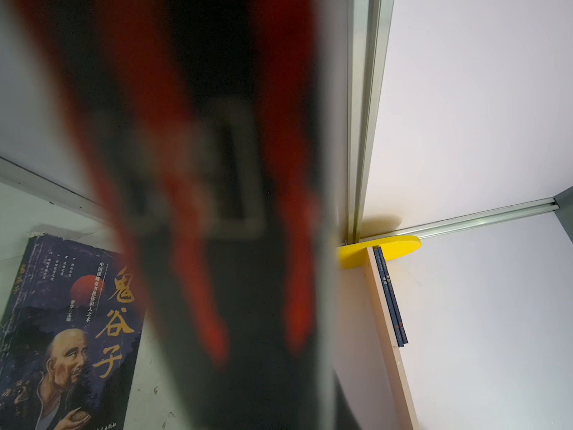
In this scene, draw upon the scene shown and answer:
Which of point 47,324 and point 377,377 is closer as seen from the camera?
point 47,324

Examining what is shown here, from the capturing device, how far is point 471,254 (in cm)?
67.3

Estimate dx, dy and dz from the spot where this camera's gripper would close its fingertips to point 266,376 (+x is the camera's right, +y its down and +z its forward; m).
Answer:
(-0.013, 0.041, 0.052)

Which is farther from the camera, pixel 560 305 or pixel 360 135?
pixel 560 305

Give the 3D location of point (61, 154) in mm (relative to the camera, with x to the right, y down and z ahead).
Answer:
(-269, -67, 295)

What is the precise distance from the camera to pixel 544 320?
1.943 feet

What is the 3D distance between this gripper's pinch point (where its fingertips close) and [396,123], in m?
0.303

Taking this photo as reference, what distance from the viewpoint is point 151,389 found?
15.56 inches

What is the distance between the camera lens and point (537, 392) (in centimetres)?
55.4

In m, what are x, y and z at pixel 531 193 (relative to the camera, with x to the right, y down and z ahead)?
(0.627, -0.052, 0.603)

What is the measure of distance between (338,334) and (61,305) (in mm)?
605

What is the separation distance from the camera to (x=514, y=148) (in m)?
0.403

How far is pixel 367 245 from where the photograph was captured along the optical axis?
1.794ft

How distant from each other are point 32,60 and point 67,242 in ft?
0.618

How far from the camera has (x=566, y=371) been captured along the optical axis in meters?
0.555

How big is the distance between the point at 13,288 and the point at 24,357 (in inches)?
2.57

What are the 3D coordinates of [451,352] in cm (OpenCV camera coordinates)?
(42.3, 32.7, 61.3)

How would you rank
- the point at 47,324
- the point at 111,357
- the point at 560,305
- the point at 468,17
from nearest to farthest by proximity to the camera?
the point at 468,17 < the point at 47,324 < the point at 111,357 < the point at 560,305

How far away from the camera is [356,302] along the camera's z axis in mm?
694

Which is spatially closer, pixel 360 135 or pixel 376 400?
pixel 360 135

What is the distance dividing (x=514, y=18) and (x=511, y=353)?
27.77 inches

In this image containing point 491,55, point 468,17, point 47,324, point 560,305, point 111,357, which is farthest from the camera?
point 560,305

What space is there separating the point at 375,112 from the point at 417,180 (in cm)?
26.1

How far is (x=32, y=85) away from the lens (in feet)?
0.711

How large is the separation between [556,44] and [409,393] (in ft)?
1.667

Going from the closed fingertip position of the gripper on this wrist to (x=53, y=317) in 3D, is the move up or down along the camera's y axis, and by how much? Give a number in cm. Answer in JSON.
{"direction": "down", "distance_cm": 5.6}

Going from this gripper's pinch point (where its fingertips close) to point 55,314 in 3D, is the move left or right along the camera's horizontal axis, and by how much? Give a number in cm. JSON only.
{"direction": "left", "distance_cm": 25.7}
